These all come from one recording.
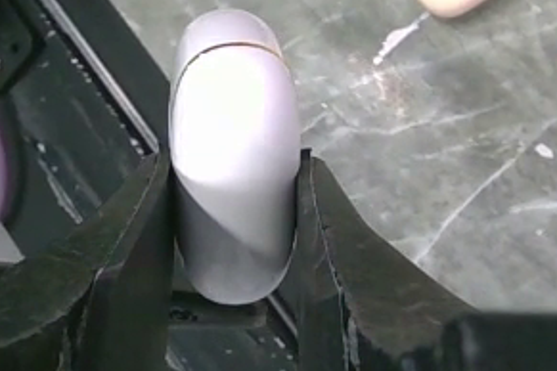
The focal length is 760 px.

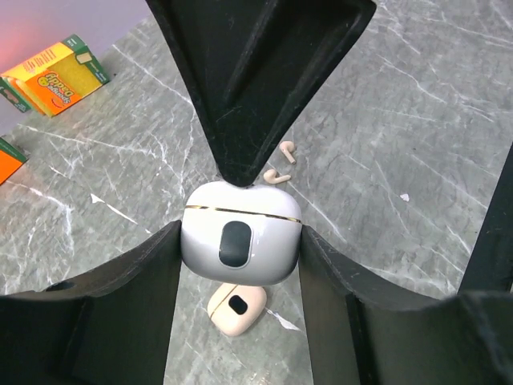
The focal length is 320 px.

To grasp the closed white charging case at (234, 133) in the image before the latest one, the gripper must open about 2cm.
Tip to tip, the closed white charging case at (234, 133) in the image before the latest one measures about 6cm.
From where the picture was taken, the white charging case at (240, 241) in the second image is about 13cm away.
